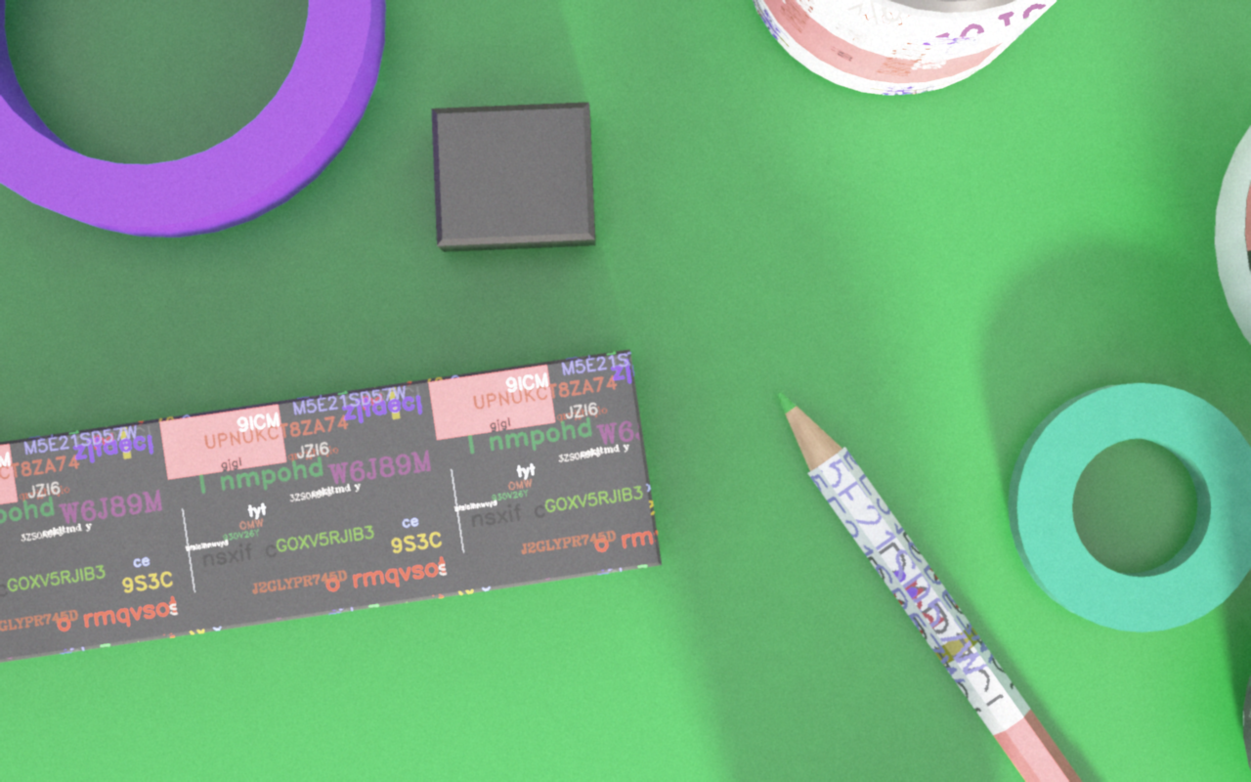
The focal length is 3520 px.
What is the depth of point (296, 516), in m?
0.789
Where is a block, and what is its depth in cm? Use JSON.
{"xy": [513, 177], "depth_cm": 79.4}
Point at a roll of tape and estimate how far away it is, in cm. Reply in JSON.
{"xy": [1210, 538], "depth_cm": 80.8}
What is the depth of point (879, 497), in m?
0.821
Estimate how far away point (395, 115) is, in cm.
82.8
